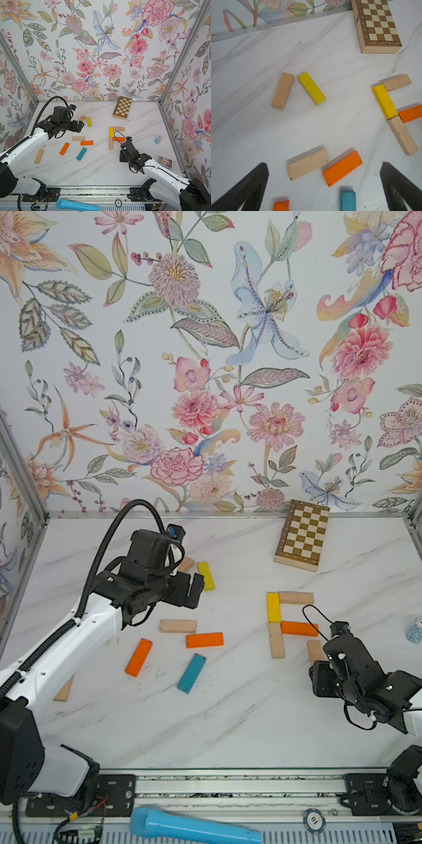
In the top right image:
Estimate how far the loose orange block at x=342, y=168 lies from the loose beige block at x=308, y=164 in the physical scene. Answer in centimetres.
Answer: Roughly 7.4 cm.
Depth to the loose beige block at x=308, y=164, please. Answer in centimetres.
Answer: Roughly 25.2 cm.
